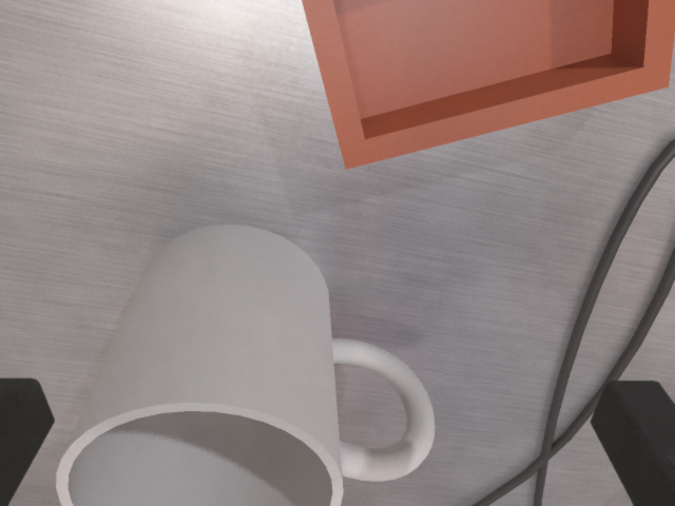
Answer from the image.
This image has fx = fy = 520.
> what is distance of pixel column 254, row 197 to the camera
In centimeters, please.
About 18.8 cm.
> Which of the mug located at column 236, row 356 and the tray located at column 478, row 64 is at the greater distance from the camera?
The tray.
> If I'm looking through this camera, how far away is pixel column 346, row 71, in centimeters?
About 14.5 cm.
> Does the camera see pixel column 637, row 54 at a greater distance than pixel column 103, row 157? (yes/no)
No.
